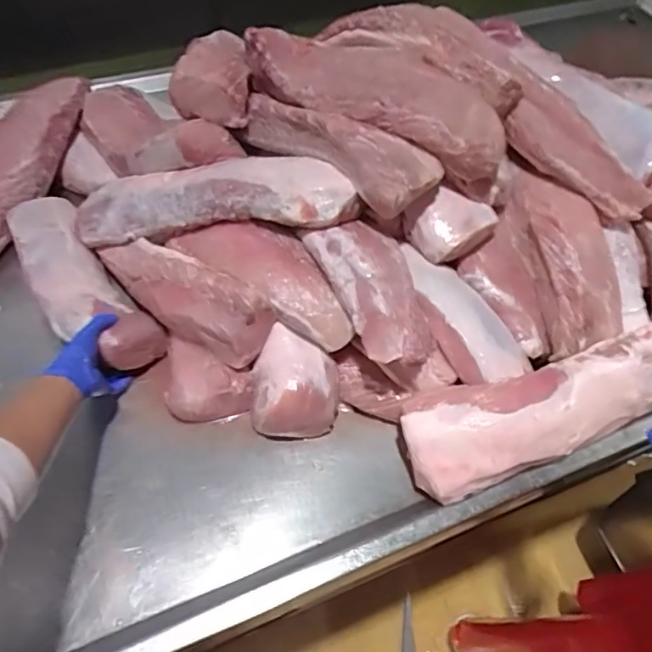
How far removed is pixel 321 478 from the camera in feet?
2.49

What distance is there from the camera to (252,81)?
36.45 inches

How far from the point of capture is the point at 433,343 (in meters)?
0.75

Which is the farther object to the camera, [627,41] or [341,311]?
[627,41]

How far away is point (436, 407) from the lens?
714mm

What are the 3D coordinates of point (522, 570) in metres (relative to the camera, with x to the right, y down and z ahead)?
(0.507, 0.630, 1.409)

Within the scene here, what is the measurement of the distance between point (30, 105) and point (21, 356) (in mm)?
554

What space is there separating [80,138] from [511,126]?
0.82 m

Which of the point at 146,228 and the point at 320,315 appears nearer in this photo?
the point at 320,315

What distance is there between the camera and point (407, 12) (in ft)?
3.05

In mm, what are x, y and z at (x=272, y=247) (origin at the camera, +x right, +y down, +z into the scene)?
(-78, -116, 806)

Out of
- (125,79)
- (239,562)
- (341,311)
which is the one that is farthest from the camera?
(125,79)

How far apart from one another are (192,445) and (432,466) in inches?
13.51

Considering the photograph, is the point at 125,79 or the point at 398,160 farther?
the point at 125,79

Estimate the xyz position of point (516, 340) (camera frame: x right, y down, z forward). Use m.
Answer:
(0.279, 0.021, 0.800)

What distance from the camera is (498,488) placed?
72.4 centimetres

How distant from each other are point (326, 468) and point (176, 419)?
0.769 ft

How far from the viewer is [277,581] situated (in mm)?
656

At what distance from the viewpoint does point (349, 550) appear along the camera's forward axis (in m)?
0.68

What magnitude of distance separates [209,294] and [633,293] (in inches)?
25.74

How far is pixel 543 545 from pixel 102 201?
1.34 metres

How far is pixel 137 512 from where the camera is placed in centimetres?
72.3

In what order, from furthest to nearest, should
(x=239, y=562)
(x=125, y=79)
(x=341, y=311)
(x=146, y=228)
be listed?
(x=125, y=79) > (x=146, y=228) > (x=341, y=311) > (x=239, y=562)
